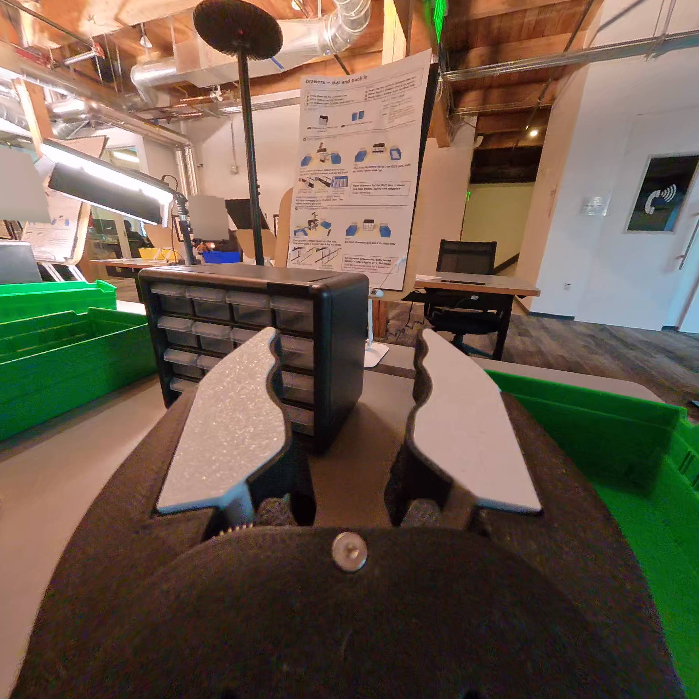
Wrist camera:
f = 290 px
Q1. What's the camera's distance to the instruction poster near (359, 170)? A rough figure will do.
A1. Roughly 0.62 m from the viewpoint.

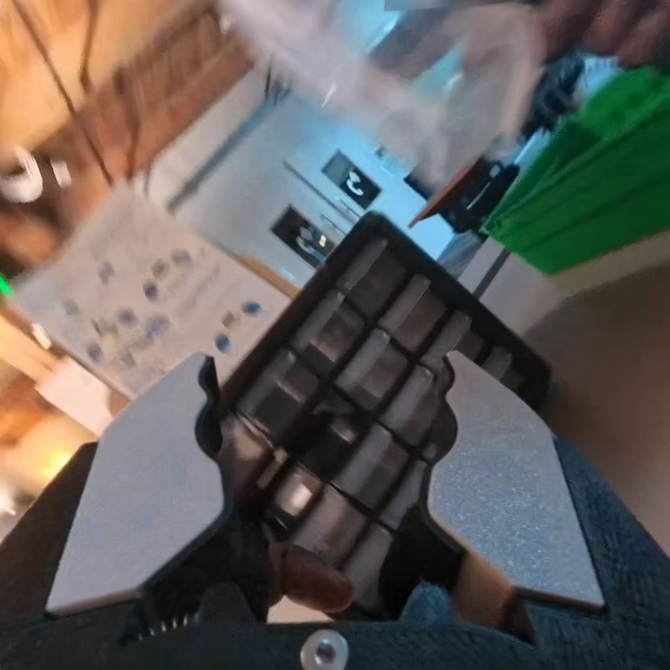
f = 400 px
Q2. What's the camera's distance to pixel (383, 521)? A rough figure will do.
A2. Roughly 0.28 m from the viewpoint.

